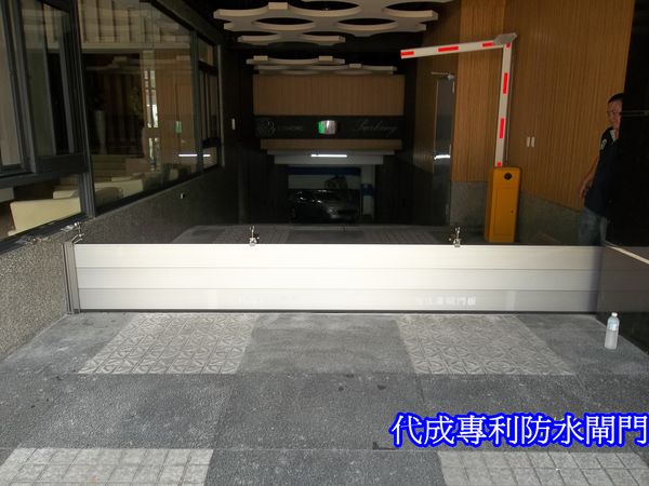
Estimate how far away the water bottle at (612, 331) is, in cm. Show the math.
Edges: (614, 312), (610, 350)
Physical size ≈ 25.8 cm
Size in the image = √((614 - 610)² + (350 - 312)²) = 38 px
Focal length ≈ 510 px
Depth = focal length × physical size / size in the image = 510 × 25.8 / 38 = 346.3 cm
